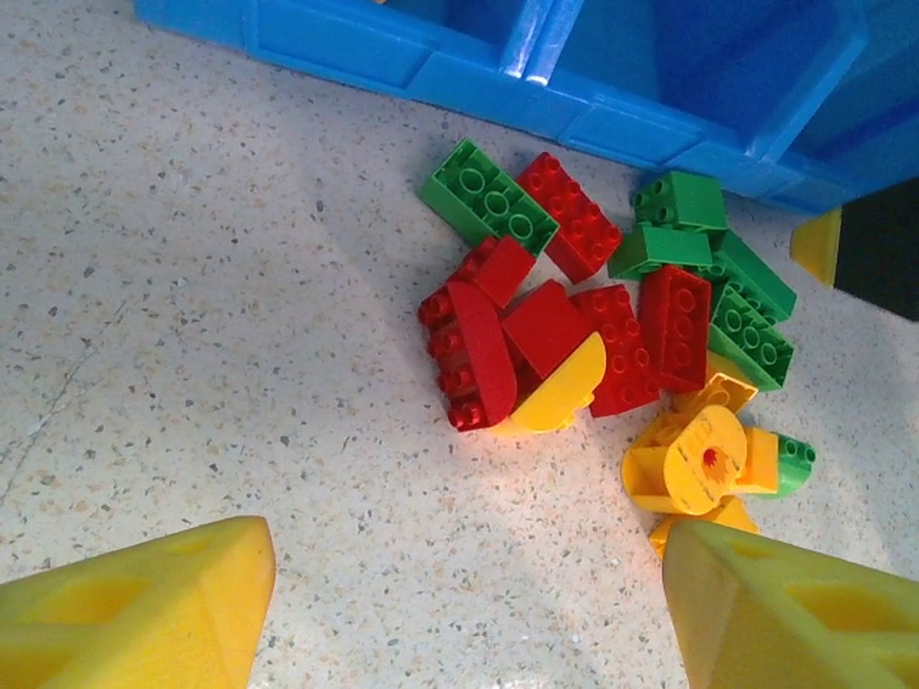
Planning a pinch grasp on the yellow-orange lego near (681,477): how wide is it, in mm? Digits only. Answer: 39
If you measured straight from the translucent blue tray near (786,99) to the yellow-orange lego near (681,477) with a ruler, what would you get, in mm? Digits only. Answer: 203
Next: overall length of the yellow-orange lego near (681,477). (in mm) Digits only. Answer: 67
